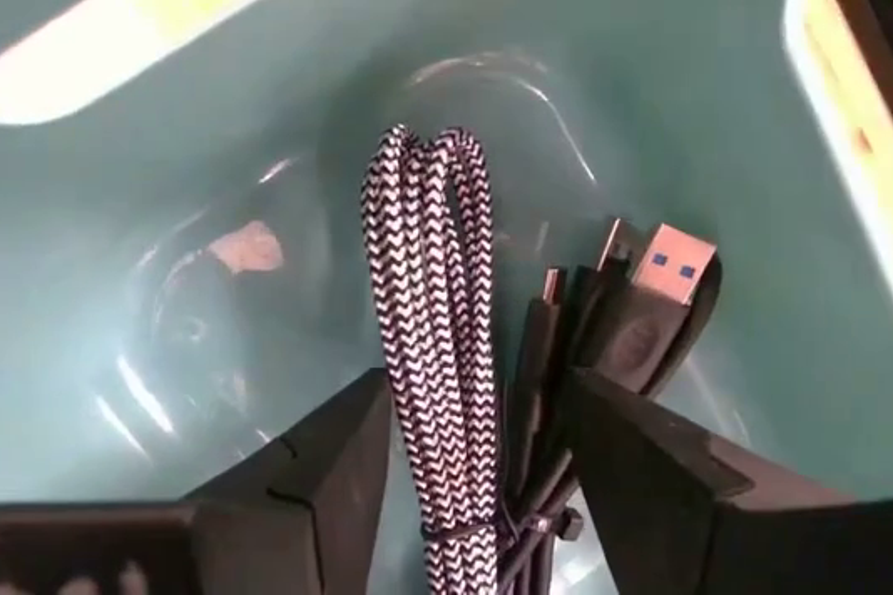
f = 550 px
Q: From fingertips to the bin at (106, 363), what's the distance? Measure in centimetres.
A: 8.1
